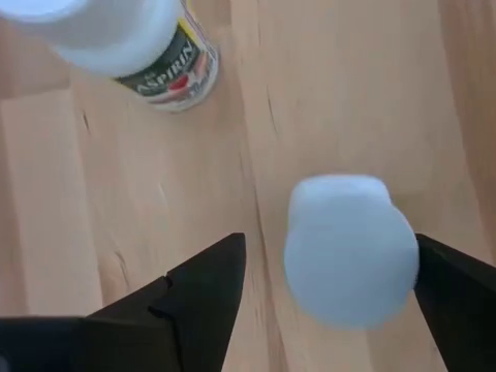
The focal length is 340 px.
Compute the distance along the gripper's forward axis from the finger tips to the white-capped bottle seen at column 133, row 40.
=> About 23 millimetres
Say whether the arm needs to shift left or right to align with the white-capped bottle seen at column 133, row 40.
=> Left
how far up or down should you move the gripper, in its own frame, to line up on the white-capped bottle seen at column 133, row 40?
=> Up by 63 millimetres
